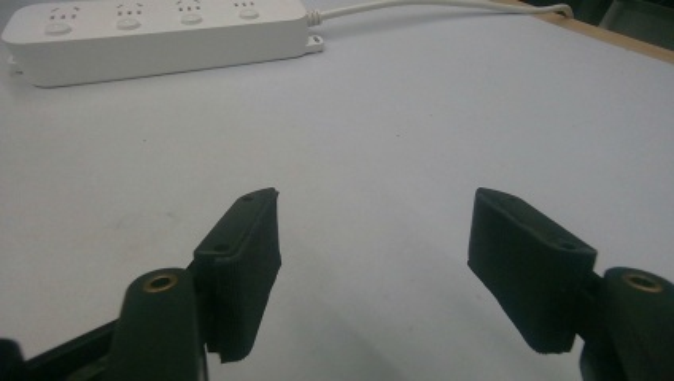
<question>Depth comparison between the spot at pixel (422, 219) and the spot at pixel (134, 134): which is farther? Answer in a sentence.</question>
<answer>Comparing the spot at pixel (134, 134) and the spot at pixel (422, 219), the more distant object is the spot at pixel (134, 134).</answer>
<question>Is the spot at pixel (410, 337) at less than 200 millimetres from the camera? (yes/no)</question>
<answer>Yes</answer>
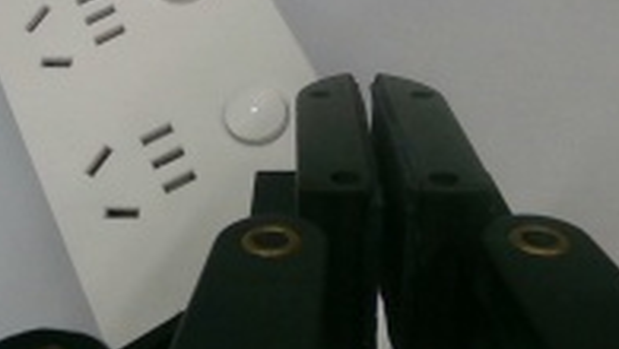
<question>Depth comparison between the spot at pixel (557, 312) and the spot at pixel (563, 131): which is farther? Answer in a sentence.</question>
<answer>Comparing the spot at pixel (563, 131) and the spot at pixel (557, 312), the more distant object is the spot at pixel (563, 131).</answer>
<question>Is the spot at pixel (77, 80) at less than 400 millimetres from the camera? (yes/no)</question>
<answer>Yes</answer>
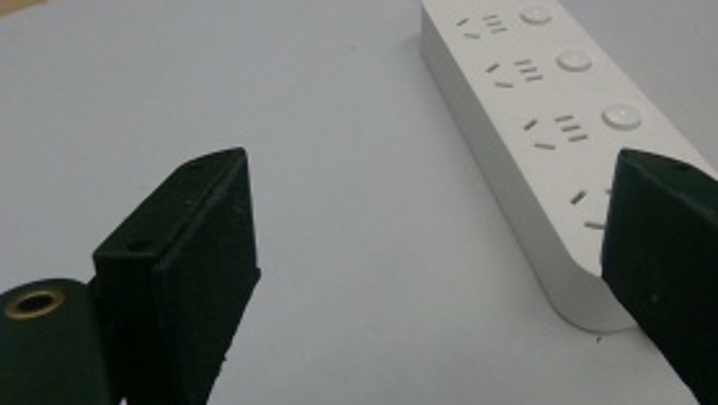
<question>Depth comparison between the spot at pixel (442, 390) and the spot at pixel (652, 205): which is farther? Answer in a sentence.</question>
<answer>Comparing the spot at pixel (652, 205) and the spot at pixel (442, 390), the more distant object is the spot at pixel (442, 390).</answer>
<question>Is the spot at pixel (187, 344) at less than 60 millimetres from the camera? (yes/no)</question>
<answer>No</answer>
